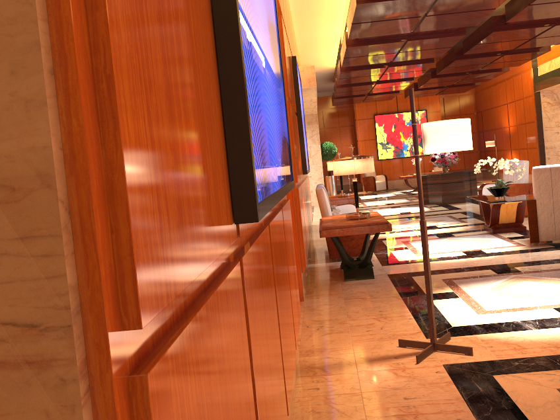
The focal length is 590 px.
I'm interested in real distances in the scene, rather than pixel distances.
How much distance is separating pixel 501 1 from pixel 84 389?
8.80m

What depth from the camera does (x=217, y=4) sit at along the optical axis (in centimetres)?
132

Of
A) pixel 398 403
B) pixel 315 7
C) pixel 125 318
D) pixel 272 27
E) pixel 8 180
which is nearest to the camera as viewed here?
pixel 8 180

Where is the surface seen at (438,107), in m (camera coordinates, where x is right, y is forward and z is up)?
(5.97, 21.81, 3.87)

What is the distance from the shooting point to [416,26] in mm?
9334

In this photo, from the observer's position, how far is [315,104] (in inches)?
582

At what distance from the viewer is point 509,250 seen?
22.6 ft

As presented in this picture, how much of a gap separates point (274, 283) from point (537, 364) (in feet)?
6.36

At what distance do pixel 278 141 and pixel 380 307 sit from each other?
2873 millimetres

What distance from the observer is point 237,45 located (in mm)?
1322

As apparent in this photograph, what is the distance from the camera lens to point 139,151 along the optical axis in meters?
0.70

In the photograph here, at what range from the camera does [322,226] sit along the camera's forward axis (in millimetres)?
5986

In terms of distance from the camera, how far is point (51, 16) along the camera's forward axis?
59cm

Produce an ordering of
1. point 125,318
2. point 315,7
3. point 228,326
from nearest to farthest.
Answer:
point 125,318 < point 228,326 < point 315,7

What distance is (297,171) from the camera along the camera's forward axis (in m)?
5.49

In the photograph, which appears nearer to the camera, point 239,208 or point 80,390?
point 80,390

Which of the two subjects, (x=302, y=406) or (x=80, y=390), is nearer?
(x=80, y=390)

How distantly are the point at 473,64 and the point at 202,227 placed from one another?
564 inches

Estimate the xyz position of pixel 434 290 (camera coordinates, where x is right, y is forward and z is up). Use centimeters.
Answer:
(140, 530, -73)

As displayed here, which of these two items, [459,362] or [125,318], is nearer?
[125,318]

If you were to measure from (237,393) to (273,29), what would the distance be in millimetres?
2041

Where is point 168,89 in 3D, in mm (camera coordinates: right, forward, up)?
(-164, 859, 176)

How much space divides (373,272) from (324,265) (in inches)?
34.6
